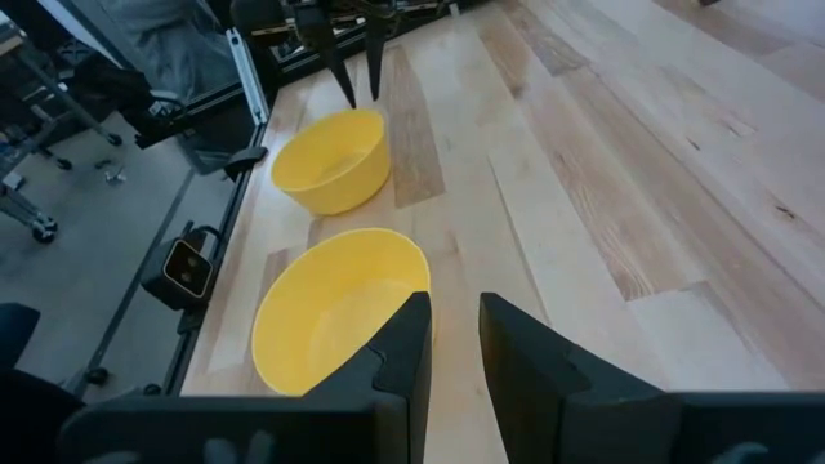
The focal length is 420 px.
remaining stroke from the gripper tips to the yellow bowl seen at x=351, y=281 = 18.3cm
the yellow bowl seen at x=351, y=281 lateral position vs fingertips = left by 5.7cm
